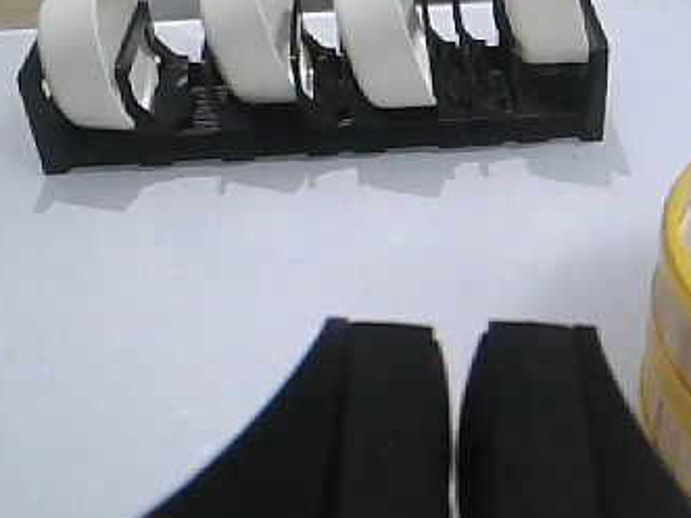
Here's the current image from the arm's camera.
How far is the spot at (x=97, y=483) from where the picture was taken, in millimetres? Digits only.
540

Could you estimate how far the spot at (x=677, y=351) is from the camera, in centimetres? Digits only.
45.2

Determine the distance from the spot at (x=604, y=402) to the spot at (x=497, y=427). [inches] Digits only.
0.5

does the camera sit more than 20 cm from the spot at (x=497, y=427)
nope

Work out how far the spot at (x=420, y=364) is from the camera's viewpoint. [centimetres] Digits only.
10.3

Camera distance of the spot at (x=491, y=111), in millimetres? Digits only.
720

